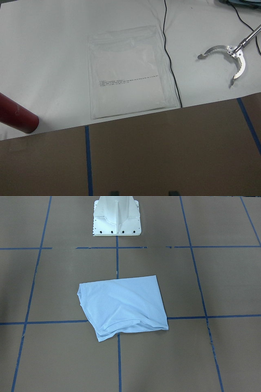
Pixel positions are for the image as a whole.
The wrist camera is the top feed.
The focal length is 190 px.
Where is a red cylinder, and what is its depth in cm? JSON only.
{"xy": [16, 118], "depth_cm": 51.5}
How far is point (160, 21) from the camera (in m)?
0.76
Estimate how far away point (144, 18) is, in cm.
76.7
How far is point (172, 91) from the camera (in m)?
0.63
